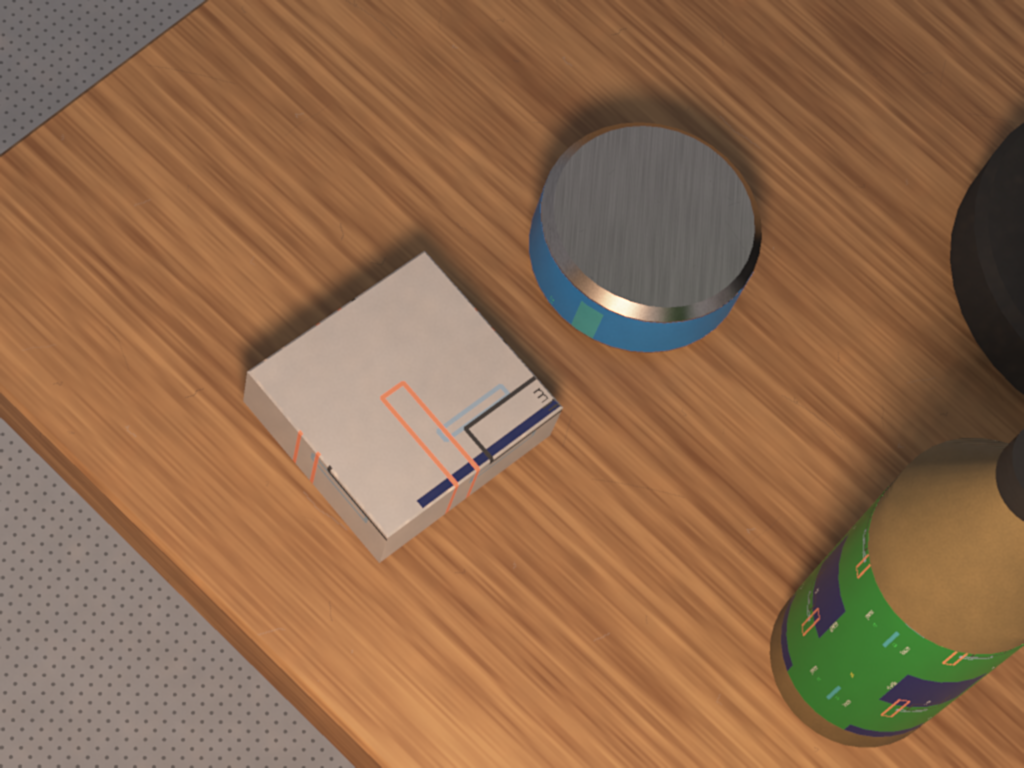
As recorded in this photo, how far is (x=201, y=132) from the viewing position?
830 millimetres

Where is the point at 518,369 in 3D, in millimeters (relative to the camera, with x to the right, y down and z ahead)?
(2, -5, 781)

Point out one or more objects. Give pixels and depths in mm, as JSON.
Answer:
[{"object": "box", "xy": [401, 404], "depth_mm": 767}]

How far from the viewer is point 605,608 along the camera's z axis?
2.553 ft

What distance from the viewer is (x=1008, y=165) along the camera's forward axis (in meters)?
0.845

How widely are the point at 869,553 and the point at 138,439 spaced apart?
26.6 centimetres

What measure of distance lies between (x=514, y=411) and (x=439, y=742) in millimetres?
120

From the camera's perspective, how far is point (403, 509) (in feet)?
2.464

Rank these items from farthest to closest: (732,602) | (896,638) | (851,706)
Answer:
(732,602) → (851,706) → (896,638)

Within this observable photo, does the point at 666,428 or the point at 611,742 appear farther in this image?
the point at 666,428

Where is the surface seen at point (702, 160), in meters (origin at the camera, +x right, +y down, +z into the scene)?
(0.072, -0.085, 0.822)

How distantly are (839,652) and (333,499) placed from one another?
0.611 feet

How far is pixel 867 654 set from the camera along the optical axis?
70.3 cm

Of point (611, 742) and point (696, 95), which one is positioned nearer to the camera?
point (611, 742)

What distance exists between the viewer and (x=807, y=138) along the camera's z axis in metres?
0.876

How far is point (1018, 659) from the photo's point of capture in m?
0.797

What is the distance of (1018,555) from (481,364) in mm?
223

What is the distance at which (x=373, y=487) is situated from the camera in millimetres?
753
